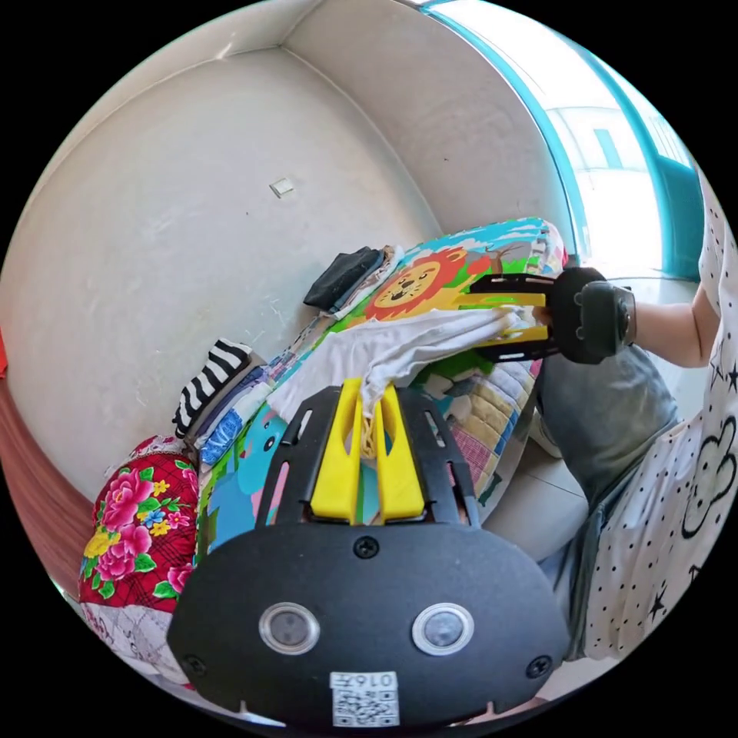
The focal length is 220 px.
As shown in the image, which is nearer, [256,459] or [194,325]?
[256,459]

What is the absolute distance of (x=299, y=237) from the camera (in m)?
1.074

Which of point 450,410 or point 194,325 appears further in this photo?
point 194,325

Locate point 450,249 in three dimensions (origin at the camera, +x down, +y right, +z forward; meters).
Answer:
(-0.490, 0.303, 0.730)

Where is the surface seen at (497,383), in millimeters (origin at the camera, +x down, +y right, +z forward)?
(13, 206, 324)

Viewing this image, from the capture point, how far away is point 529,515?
1.742 feet

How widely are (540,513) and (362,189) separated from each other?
2037 mm

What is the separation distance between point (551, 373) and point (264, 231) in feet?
4.572

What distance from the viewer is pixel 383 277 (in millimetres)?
940

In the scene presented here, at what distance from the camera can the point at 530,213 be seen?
3.361 feet

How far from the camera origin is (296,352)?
1.032 m

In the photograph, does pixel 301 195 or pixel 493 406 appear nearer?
pixel 493 406

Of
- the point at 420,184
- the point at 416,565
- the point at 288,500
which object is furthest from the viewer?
the point at 420,184

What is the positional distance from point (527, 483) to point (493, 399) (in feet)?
1.946

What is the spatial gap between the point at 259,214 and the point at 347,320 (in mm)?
848

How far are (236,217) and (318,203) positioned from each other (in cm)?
51.3

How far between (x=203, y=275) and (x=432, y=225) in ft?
5.979

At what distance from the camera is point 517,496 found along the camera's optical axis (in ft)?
1.984

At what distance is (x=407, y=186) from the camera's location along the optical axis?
1.405 m

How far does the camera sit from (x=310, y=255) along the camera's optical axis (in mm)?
1140

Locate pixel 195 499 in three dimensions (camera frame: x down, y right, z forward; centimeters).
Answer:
(47.2, -67.6, 57.5)

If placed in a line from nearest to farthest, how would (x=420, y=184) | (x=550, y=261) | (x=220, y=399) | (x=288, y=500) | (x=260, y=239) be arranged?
(x=288, y=500)
(x=550, y=261)
(x=220, y=399)
(x=260, y=239)
(x=420, y=184)

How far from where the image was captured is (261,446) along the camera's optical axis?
58.1 centimetres
